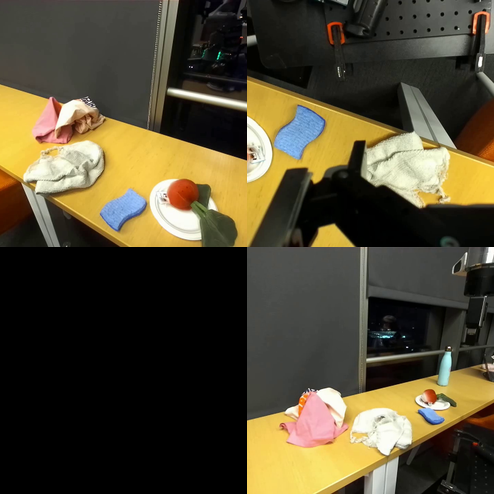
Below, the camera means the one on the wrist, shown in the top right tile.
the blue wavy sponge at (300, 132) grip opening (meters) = 0.06
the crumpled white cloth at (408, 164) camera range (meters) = 0.54
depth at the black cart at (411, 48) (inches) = 19
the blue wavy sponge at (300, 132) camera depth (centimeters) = 54
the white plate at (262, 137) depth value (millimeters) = 547
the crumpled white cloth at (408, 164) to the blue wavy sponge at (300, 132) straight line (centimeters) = 24
